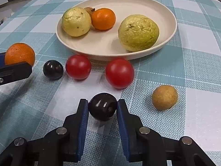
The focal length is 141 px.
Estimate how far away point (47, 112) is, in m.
0.146
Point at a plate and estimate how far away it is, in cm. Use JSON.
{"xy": [152, 7], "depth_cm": 24.6}
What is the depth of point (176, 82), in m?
0.150
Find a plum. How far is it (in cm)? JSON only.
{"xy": [102, 106], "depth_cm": 11.1}
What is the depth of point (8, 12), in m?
2.132
